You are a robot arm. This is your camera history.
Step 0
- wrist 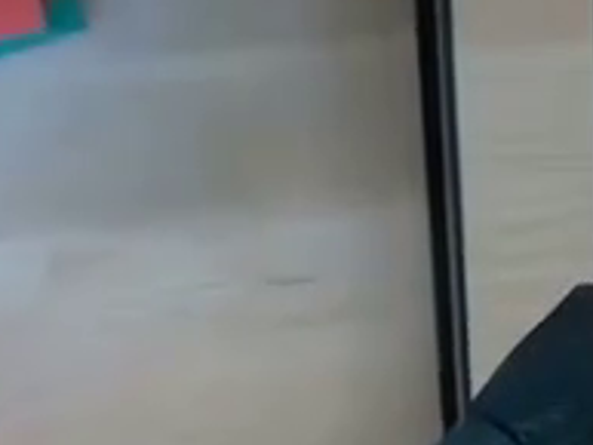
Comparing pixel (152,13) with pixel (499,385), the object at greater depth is pixel (152,13).
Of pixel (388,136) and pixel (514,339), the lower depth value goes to pixel (514,339).
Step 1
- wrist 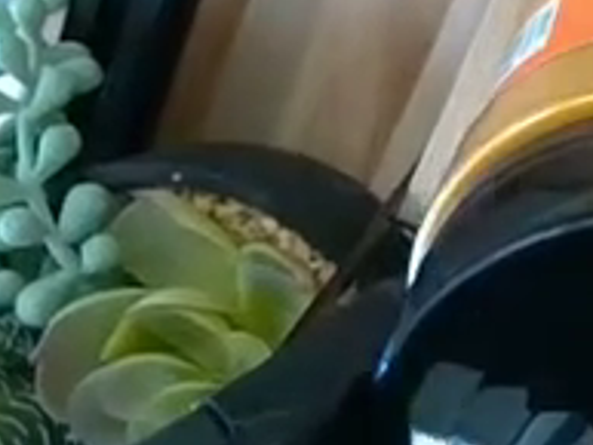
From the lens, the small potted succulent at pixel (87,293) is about 7.8 inches away.
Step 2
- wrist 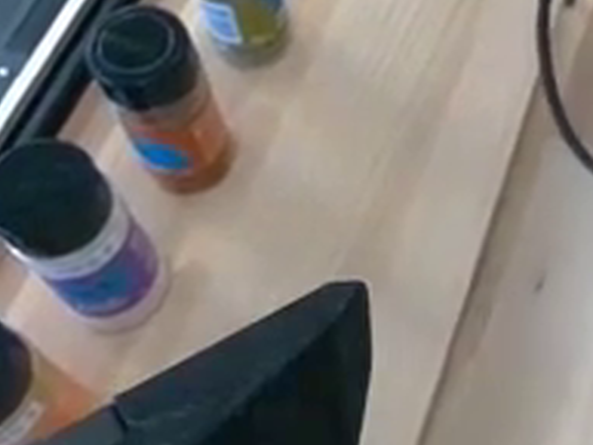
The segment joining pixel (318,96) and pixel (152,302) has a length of 5.5 inches.
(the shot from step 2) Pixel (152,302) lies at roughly 20.2 inches from the camera.
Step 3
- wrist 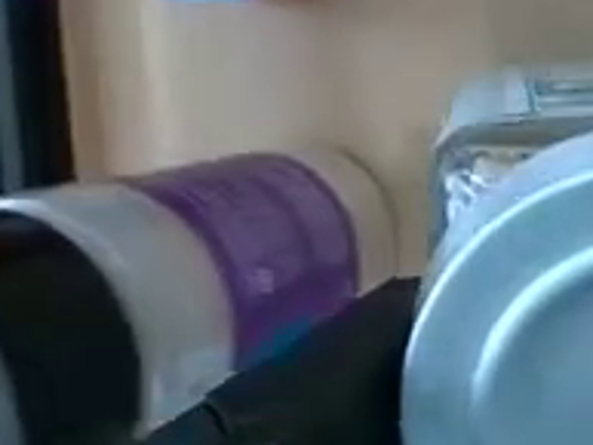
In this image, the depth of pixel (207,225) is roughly 6.8 inches.
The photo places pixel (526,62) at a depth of 8.0 inches.
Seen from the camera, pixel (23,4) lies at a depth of 11.9 inches.
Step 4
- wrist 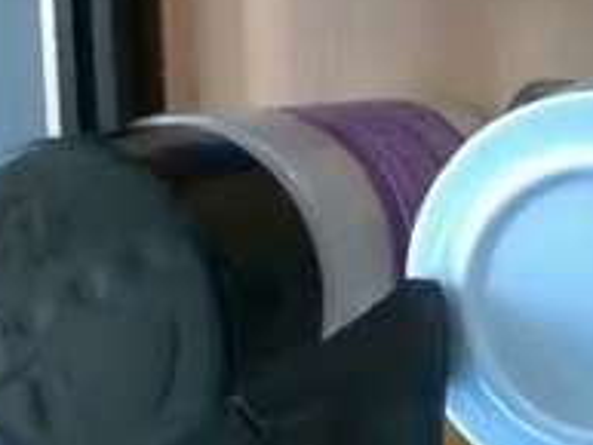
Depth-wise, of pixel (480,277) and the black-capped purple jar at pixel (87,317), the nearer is pixel (480,277).
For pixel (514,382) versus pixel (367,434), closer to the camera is pixel (367,434).
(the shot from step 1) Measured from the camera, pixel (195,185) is 7.7 inches away.
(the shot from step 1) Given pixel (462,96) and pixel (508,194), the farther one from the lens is pixel (462,96).
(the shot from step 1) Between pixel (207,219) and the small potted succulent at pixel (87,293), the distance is 1.0 inches.
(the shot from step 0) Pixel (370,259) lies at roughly 10.6 inches from the camera.
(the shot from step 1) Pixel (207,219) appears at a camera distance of 7.5 inches.
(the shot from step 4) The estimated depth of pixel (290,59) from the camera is 9.2 inches.
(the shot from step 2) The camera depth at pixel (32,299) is 22.5 inches.
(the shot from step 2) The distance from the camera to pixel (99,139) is 24.3 inches.
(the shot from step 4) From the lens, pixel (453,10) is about 8.3 inches away.
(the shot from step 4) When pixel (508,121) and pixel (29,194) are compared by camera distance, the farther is pixel (29,194).
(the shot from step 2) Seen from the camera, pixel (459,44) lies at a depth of 22.1 inches.
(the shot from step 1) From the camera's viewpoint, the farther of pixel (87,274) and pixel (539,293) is pixel (87,274).
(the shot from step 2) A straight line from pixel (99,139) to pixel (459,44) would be 8.5 inches long.
